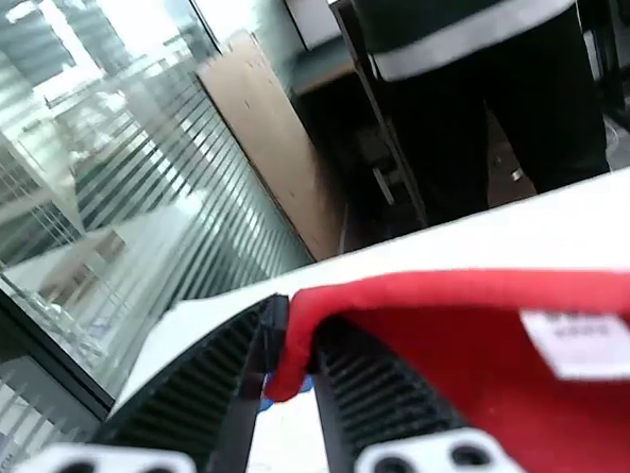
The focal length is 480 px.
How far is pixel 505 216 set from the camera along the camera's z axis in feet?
1.936

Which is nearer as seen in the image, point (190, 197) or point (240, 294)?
point (240, 294)

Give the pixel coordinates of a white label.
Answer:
(581, 341)

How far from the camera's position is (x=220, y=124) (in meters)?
1.293

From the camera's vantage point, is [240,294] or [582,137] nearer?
[240,294]

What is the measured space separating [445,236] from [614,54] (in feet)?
5.581

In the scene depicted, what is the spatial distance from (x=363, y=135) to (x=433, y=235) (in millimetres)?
1511

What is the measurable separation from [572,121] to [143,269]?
2.821ft

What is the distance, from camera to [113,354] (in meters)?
0.788

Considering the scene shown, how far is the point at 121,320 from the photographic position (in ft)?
2.704

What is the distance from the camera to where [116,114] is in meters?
0.958

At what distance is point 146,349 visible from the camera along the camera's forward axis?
74.5 centimetres

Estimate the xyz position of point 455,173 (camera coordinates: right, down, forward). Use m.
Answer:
(0.309, -0.138, 1.056)

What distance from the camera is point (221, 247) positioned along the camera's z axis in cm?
114.7

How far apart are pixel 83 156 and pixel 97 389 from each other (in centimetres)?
41.2

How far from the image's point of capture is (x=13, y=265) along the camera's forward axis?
68.5cm

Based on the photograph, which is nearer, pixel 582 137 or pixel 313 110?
pixel 582 137

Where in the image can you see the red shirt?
(486,400)

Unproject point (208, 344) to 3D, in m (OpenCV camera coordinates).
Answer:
(-0.023, 0.024, 0.106)
